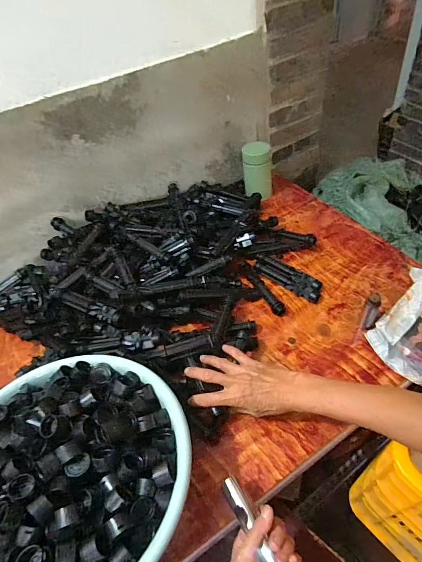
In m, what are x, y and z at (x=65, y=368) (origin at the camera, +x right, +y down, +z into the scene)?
(-0.197, 0.123, 0.483)

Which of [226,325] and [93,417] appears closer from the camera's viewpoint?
[93,417]

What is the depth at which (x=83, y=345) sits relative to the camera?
1.870 feet

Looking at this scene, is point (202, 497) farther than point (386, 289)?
No

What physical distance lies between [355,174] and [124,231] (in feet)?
1.979

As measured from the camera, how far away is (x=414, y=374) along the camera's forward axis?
0.483 m

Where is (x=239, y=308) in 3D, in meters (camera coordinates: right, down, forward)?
(0.057, 0.054, 0.638)

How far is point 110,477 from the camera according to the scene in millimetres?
367

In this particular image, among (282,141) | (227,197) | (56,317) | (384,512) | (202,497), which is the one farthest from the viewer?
(282,141)

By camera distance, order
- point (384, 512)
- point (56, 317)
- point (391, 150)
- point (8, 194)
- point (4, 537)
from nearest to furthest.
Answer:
point (4, 537) → point (384, 512) → point (56, 317) → point (8, 194) → point (391, 150)

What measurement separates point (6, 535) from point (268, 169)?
2.590 ft

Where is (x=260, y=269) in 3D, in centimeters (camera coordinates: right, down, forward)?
(10.1, -1.9, 67.9)

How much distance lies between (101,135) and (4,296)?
0.359m

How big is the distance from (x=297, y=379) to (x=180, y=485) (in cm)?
18.7

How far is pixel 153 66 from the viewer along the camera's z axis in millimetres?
682

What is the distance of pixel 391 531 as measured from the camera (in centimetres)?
48.9

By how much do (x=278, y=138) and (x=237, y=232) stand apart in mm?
418

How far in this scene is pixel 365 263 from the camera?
671 millimetres

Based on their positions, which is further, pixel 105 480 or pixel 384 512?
pixel 384 512

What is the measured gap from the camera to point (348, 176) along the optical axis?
91.0 cm

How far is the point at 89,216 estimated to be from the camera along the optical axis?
2.376ft

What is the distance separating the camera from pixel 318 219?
782mm

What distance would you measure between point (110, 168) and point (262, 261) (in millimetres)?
349
